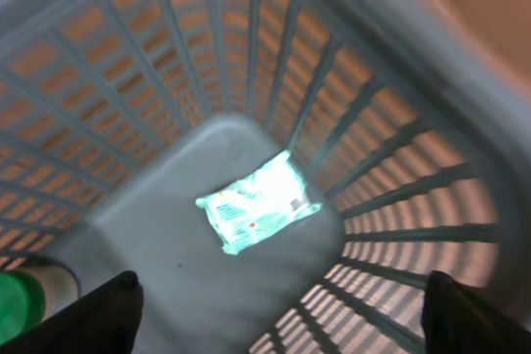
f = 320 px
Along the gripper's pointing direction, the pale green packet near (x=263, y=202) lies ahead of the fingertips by 24.8 cm.
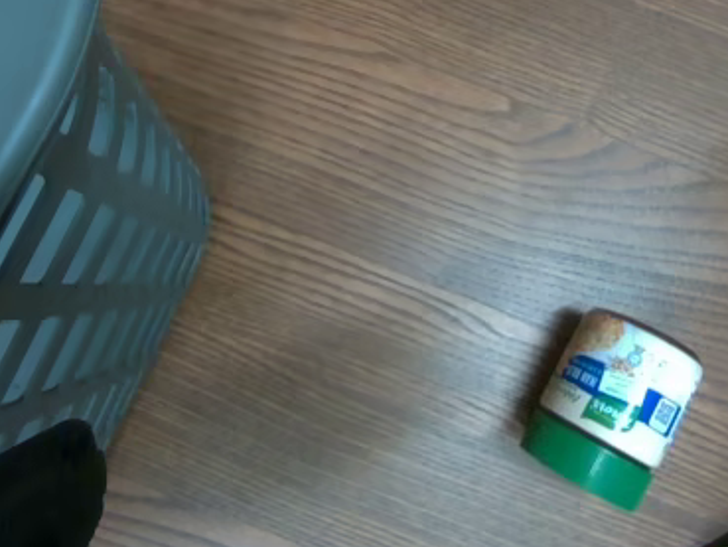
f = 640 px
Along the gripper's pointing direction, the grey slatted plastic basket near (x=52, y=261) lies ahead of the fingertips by 7.6 cm.
